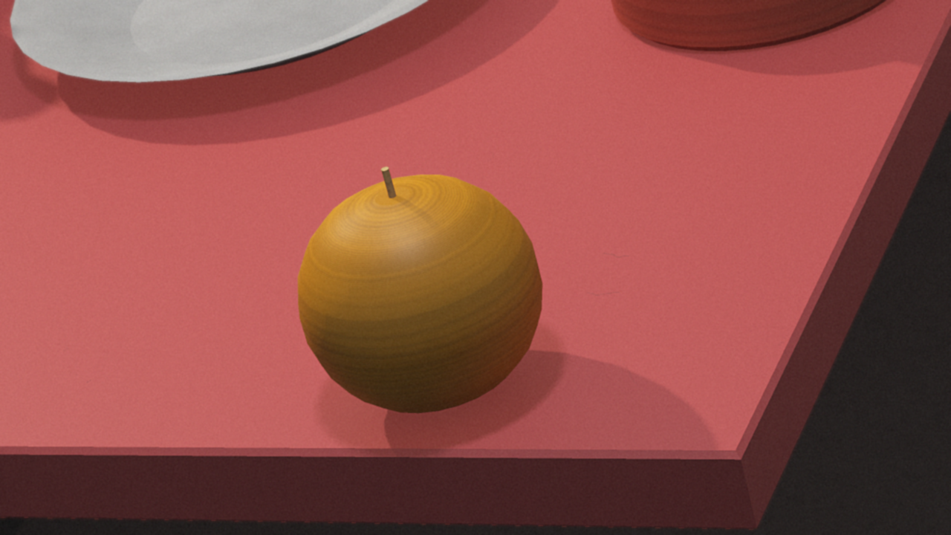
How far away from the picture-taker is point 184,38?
138.6 cm

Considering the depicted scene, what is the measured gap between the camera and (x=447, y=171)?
4.054 feet

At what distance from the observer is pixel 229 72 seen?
1.303 m

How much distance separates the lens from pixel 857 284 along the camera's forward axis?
1138 mm

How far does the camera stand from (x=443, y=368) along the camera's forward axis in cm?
105.4

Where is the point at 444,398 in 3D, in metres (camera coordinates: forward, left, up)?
(1.065, 0.010, -0.042)

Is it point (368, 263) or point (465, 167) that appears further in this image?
point (465, 167)

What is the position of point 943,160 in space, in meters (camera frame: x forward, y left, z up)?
(2.410, -0.338, 0.077)

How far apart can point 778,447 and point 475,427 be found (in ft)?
0.321

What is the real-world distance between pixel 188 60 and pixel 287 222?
15.9 centimetres

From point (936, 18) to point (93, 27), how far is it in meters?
0.368

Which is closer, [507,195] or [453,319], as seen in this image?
[453,319]

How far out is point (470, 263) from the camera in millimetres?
1050

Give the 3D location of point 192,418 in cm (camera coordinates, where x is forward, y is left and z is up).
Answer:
(112.3, 9.5, -5.1)

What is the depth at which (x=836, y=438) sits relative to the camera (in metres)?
2.131

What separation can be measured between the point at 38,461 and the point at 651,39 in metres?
0.304

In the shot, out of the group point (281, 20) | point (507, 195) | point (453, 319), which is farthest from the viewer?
point (281, 20)

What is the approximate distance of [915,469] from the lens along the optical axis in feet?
6.825

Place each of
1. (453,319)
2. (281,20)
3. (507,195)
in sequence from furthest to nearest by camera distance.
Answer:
(281,20), (507,195), (453,319)

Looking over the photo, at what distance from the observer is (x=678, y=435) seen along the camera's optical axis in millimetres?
1044

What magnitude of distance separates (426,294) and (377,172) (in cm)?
20.9

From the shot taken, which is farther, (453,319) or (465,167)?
(465,167)

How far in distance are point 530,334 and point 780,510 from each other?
1025 mm
